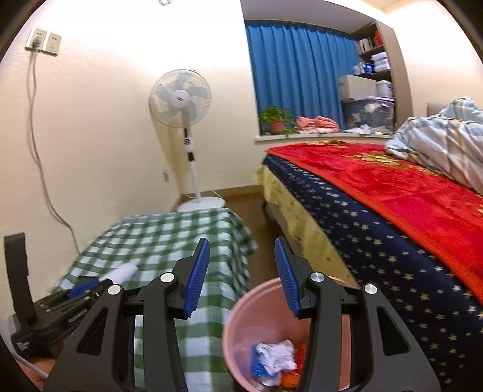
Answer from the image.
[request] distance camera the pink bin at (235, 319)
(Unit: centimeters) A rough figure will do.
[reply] 25 centimeters.
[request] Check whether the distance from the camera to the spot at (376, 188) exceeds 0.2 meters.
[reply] Yes.
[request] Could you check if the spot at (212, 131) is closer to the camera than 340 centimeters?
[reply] Yes.
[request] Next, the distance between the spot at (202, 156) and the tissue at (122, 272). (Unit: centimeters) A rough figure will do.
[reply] 132 centimeters.
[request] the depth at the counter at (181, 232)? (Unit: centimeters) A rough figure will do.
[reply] 52 centimeters.
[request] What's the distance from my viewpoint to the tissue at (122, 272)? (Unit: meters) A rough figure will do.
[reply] 0.34 meters.
